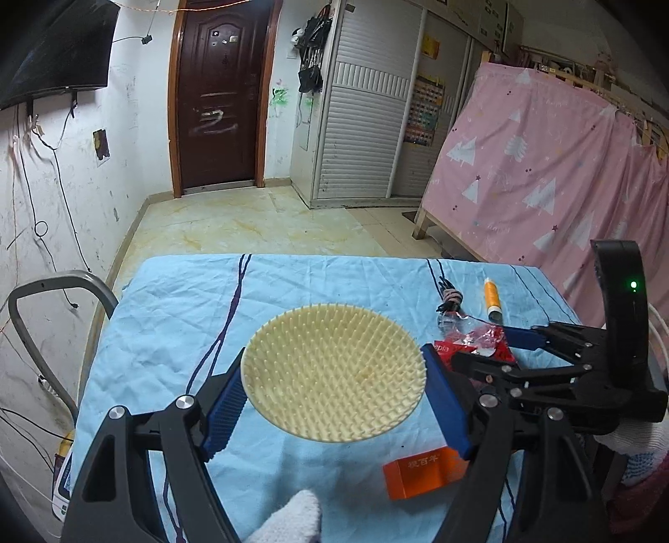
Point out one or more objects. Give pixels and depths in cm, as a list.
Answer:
- cream brush (335,371): 10.0 cm

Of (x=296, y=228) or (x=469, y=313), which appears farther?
(x=296, y=228)

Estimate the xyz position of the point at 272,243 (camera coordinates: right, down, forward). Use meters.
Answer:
(-0.409, -0.264, 1.603)

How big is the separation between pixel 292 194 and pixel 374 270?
7.197 feet

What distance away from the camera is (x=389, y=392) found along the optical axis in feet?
0.311

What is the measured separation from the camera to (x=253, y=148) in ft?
6.869

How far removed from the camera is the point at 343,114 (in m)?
1.595

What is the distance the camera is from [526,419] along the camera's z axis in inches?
2.39

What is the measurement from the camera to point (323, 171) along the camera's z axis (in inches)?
73.48

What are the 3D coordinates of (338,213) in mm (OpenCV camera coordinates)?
(23, -582, 2047)

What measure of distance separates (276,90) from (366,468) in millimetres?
2487

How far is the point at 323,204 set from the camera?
2071 millimetres

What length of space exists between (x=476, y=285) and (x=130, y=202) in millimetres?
2201

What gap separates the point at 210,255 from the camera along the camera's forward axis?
0.244 metres

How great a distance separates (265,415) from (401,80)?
2261 mm

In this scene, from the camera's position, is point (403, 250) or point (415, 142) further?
point (415, 142)

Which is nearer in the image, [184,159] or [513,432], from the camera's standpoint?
[513,432]

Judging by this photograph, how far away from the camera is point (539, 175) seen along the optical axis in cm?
100.2
